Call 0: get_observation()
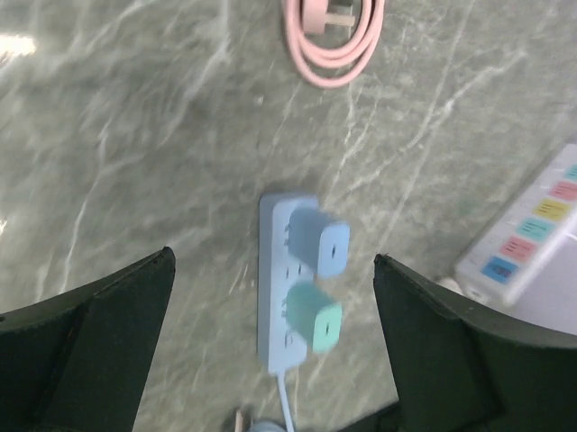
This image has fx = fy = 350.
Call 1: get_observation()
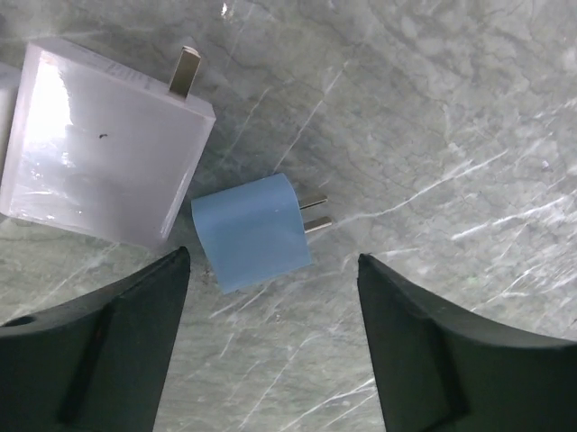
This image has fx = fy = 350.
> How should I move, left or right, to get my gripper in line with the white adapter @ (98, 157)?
The answer is left.
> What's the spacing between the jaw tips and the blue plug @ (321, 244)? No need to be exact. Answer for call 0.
I'd put it at 107 mm.
